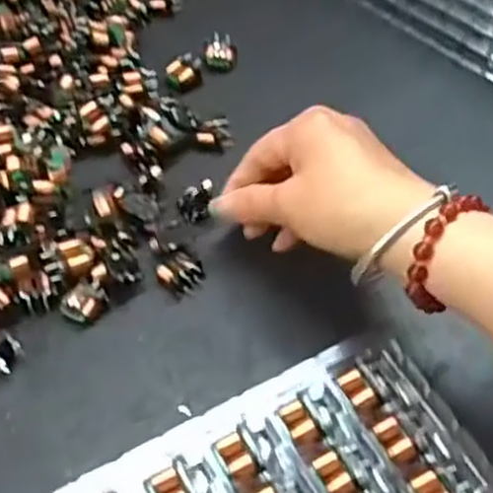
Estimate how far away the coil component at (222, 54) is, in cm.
52.0
